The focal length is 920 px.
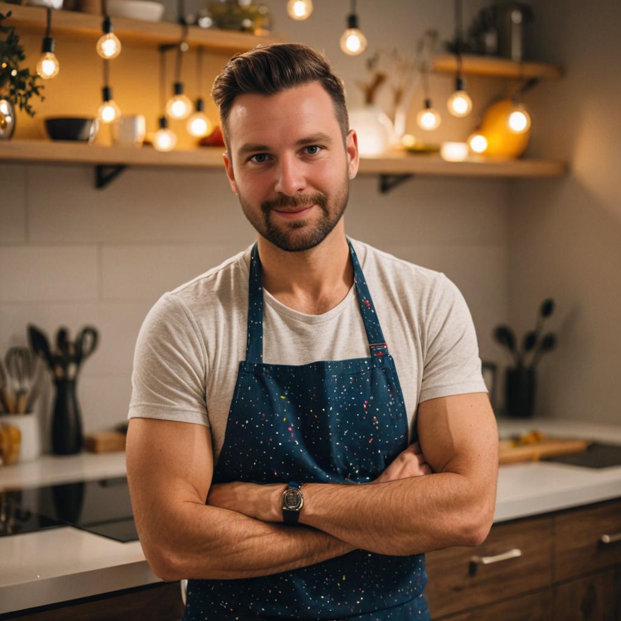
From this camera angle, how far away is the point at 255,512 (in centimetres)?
150

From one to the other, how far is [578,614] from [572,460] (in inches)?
17.4

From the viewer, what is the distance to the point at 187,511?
145 centimetres

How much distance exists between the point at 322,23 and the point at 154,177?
2.70ft

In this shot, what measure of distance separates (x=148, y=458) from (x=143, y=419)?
65 millimetres

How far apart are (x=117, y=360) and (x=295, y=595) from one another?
1460 mm

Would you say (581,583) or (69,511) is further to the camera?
(581,583)

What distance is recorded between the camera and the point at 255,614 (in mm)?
1528

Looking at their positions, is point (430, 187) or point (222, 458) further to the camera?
point (430, 187)

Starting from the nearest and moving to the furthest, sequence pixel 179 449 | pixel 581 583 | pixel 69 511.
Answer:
pixel 179 449
pixel 69 511
pixel 581 583

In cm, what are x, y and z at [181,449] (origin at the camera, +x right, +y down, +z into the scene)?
(-21, 22, 149)

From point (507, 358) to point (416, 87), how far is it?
43.2 inches

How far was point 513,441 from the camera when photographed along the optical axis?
2.88 metres

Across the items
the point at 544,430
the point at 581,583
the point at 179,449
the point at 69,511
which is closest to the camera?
the point at 179,449

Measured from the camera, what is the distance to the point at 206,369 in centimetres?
155

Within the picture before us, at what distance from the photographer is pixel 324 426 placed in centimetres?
157

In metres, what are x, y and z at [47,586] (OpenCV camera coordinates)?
(-0.46, 0.48, 1.61)

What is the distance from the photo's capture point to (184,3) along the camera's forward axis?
2.84 metres

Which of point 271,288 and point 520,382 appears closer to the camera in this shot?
point 271,288

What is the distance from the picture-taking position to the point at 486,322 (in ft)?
11.8

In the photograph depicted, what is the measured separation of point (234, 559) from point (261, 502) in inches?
4.0

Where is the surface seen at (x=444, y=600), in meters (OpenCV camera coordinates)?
(0.31, 0.68, 2.16)

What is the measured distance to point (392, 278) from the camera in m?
1.69
